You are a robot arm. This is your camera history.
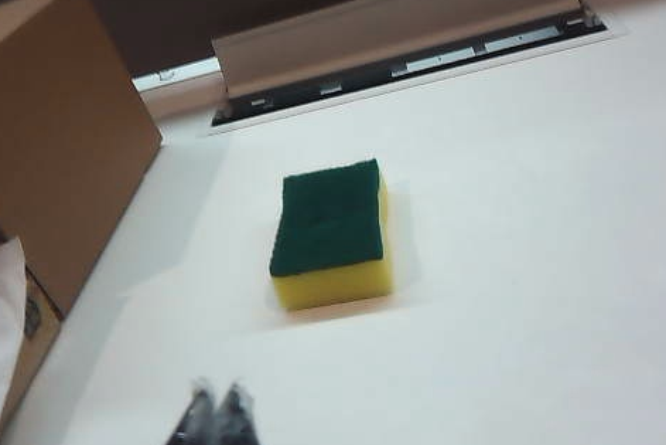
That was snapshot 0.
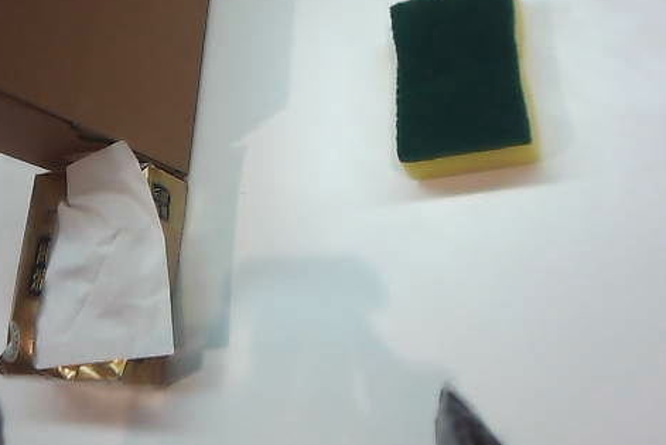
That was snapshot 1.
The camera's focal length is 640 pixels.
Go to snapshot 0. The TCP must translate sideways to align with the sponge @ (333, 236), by 3.5 cm right.
